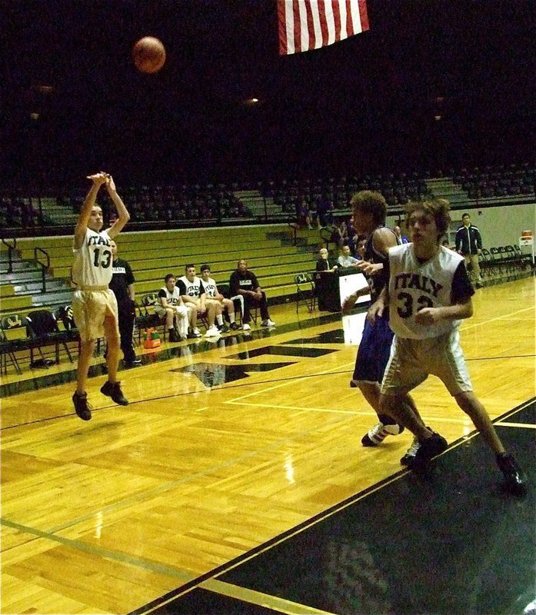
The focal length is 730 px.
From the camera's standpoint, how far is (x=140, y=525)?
11.7ft

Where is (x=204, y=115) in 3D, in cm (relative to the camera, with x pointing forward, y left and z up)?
(1952, 169, 514)

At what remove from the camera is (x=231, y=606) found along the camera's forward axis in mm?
2621

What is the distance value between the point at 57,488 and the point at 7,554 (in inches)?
37.8

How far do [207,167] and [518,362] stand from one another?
563 inches

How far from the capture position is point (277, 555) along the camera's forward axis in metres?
3.04

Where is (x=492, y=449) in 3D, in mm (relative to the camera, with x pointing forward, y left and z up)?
(3648, -1124, -710)

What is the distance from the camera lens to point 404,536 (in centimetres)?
312

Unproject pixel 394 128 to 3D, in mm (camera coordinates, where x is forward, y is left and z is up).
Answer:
(22531, -3897, 5525)

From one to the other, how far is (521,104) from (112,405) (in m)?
19.4

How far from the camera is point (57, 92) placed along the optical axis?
1680cm

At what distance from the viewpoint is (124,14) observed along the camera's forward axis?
42.8ft

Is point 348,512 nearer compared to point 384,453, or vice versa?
point 348,512

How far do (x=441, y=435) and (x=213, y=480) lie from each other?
151 cm

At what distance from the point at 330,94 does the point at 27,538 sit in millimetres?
17519

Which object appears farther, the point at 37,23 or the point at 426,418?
the point at 37,23

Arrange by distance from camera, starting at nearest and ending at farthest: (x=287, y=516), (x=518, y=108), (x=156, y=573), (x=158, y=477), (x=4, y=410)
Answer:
(x=156, y=573) < (x=287, y=516) < (x=158, y=477) < (x=4, y=410) < (x=518, y=108)

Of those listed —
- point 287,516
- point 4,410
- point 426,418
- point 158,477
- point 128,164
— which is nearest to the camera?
point 287,516

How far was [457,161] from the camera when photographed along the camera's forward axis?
24516 mm

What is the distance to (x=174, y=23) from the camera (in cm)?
1379

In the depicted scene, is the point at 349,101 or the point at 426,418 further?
the point at 349,101

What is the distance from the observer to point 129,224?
53.6ft

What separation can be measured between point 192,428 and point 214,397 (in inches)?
44.9
